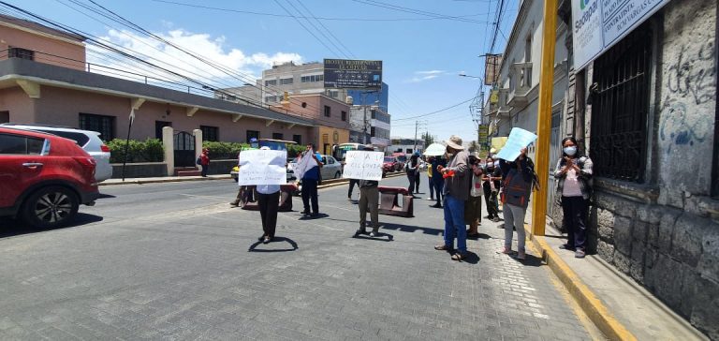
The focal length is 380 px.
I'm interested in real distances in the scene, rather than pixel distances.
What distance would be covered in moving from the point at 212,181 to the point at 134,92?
670 cm

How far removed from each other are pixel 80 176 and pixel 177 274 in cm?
430

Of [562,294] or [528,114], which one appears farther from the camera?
[528,114]

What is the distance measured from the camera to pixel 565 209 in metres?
5.93

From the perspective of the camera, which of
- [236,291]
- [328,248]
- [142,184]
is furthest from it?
[142,184]

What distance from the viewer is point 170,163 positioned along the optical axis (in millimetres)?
21781

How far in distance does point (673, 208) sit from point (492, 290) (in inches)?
79.8

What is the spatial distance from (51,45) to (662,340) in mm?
35691

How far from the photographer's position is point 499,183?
9.48 metres

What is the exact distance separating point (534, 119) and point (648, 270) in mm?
9076

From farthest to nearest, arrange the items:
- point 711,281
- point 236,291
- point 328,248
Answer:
point 328,248, point 236,291, point 711,281

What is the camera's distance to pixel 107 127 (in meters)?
21.0

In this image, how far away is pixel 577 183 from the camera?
566 cm

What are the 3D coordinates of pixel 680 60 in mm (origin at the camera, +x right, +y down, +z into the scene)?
(3311, -1136, 3881)

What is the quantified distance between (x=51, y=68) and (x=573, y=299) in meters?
22.4

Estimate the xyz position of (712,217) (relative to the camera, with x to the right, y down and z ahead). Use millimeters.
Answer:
(3038, 406, 3230)

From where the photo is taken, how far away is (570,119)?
7164 millimetres

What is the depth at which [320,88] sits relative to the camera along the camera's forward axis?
73000 mm

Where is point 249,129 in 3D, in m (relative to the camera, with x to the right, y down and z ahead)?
(-9.38, -3.47, 32.03)

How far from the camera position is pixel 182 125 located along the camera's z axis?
25.3 m

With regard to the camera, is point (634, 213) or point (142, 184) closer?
point (634, 213)

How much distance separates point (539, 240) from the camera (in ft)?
21.6

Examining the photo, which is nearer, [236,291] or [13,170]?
[236,291]
